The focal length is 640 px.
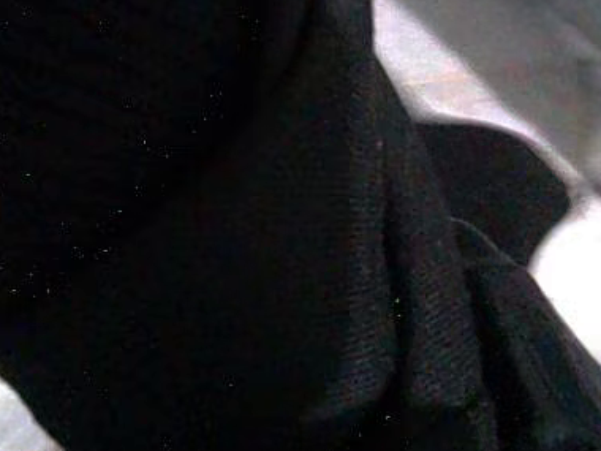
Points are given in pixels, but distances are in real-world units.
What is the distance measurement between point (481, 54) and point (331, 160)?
0.714 m

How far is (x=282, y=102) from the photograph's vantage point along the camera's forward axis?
0.054 metres

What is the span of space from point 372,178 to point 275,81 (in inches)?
0.49

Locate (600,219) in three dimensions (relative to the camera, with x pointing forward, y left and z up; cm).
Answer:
(64.2, -29.4, 0.7)

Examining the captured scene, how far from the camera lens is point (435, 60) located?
28.31 inches

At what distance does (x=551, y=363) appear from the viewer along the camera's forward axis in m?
0.064

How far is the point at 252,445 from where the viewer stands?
58 millimetres

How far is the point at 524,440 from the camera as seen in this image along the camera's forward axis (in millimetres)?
60

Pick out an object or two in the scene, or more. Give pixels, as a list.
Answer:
- black cloth (212, 239)

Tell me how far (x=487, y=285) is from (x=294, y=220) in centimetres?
2.7

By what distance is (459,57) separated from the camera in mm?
718

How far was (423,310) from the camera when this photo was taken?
0.061 metres

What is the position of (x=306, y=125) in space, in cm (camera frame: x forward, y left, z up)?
(5.5, 0.0, 0.9)

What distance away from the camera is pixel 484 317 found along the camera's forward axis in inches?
2.66
